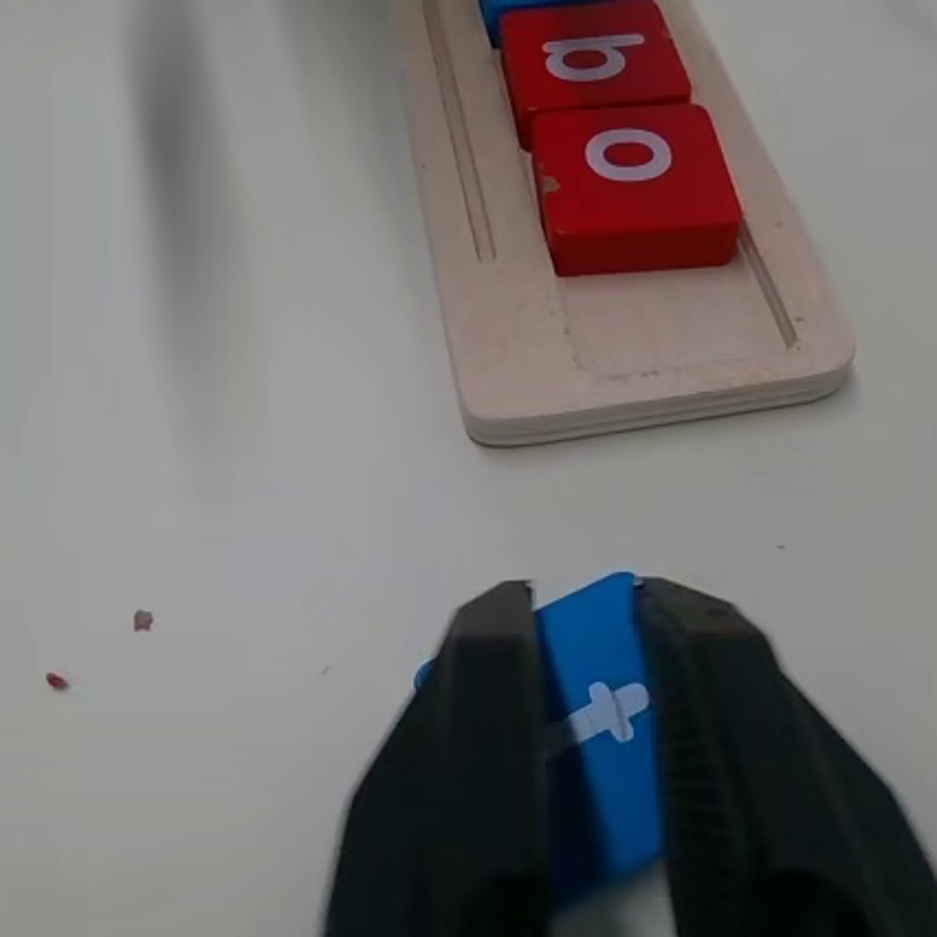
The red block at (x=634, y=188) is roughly 3.2 centimeters across.
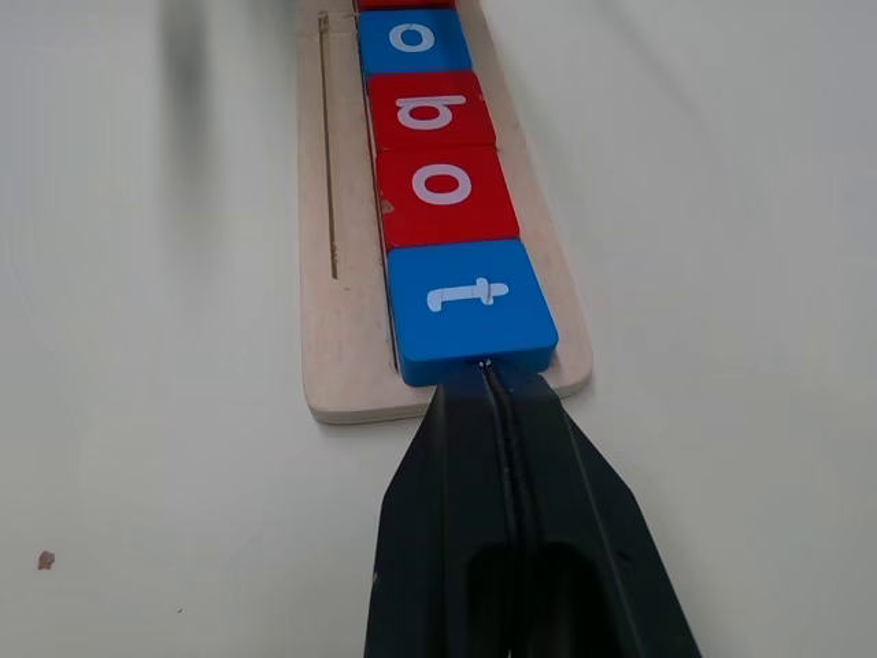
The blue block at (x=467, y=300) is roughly 3.3 centimeters across.
